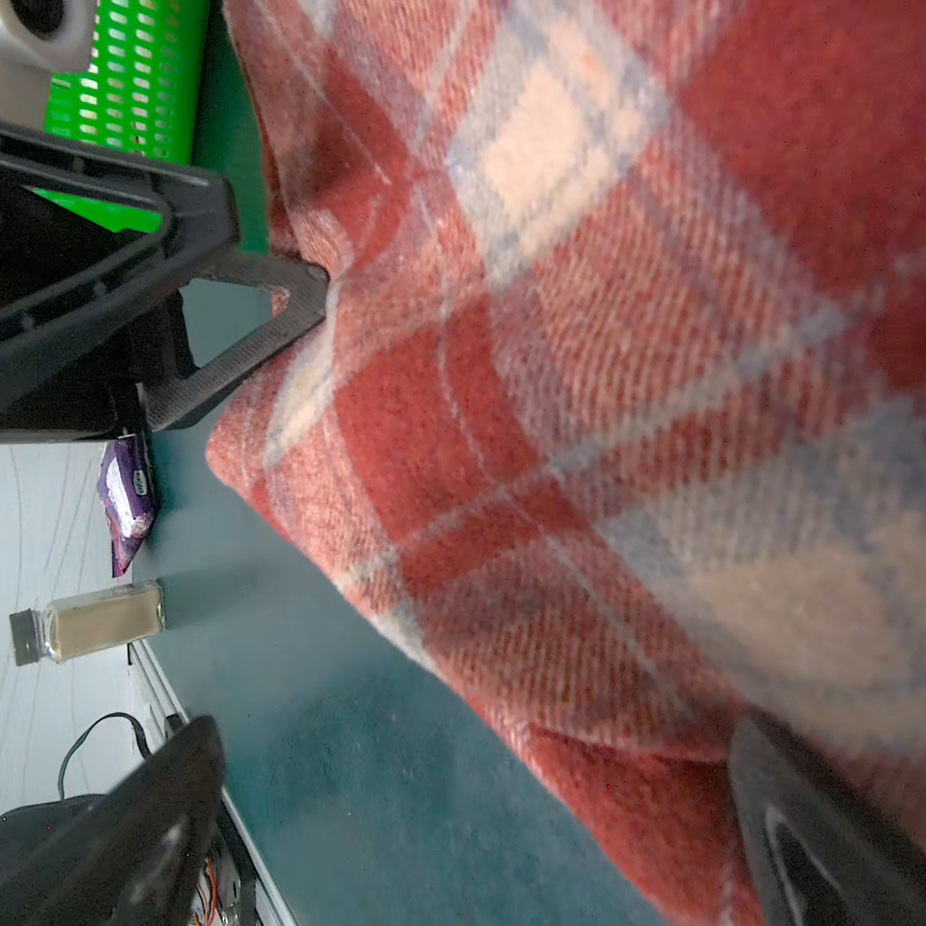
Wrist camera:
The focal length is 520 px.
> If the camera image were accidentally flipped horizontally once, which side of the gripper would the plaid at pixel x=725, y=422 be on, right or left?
left
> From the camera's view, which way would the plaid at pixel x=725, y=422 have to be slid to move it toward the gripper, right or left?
left
